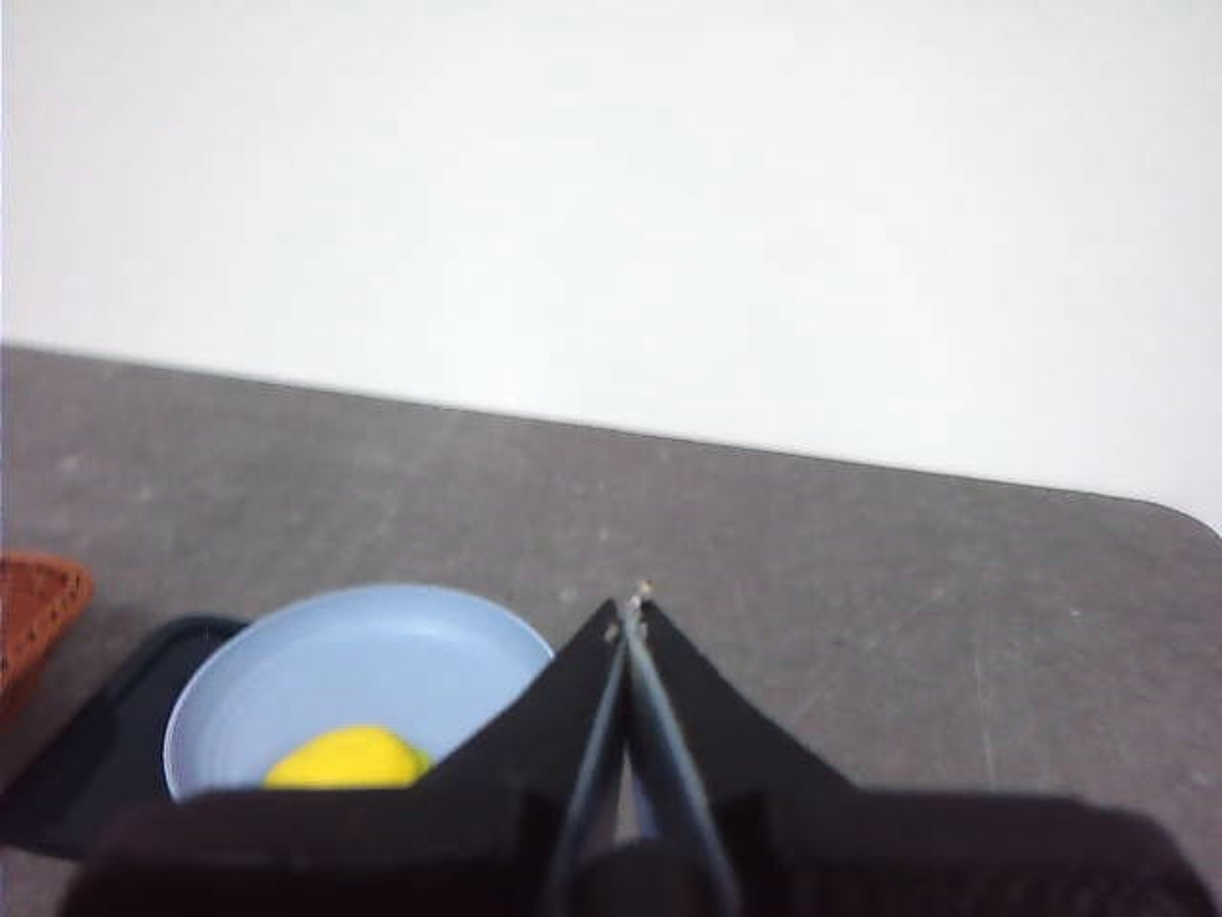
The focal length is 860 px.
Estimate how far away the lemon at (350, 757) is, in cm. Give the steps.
Actual span: about 6.2 cm
Edge pixels: (285, 757), (428, 757)
Span in pixels = 428 - 285 = 143 px
Depth = focal length * actual span / span in pixels = 860 * 6.2 / 143 = 37.3 cm
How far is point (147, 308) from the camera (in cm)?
81.2
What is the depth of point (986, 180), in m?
0.703
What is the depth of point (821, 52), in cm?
66.9
